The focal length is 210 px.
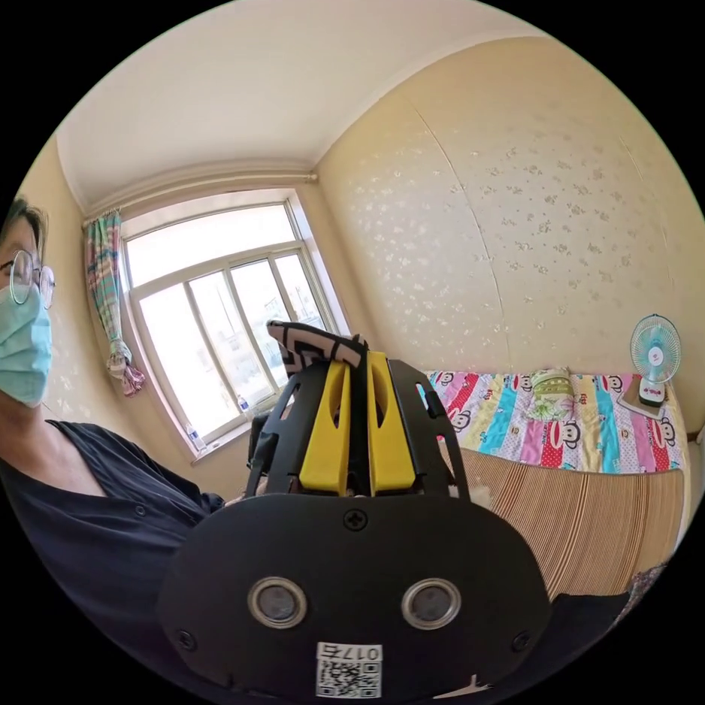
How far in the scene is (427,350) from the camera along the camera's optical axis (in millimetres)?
1800

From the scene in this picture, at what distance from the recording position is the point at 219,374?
4.973 ft

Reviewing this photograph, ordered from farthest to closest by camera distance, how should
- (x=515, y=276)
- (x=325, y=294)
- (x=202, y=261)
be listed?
(x=325, y=294), (x=202, y=261), (x=515, y=276)

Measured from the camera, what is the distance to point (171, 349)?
4.236 feet

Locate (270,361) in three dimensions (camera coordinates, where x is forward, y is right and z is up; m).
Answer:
(1.792, -0.735, -0.076)

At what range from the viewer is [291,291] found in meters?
1.964

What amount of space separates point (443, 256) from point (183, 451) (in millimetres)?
2428

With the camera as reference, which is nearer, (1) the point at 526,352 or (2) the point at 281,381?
(1) the point at 526,352

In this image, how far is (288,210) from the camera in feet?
6.279

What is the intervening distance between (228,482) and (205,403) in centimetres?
67.7

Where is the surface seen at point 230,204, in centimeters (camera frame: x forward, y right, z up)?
(150.0, -117.0, 142.6)

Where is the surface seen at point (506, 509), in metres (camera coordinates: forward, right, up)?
(0.541, 0.613, -0.616)

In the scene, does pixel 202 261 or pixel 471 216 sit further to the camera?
pixel 202 261

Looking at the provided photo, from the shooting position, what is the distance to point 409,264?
1.565 metres

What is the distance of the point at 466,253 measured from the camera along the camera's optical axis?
1.204m

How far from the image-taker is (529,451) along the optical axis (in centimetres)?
71.6

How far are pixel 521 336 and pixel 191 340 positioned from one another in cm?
246.1

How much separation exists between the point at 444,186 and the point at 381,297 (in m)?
1.116

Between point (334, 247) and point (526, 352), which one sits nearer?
point (526, 352)

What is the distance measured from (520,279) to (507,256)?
0.542 ft

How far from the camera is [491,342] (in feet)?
4.328

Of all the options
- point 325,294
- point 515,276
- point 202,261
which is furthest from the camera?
point 325,294

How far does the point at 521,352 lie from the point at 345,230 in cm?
188.4
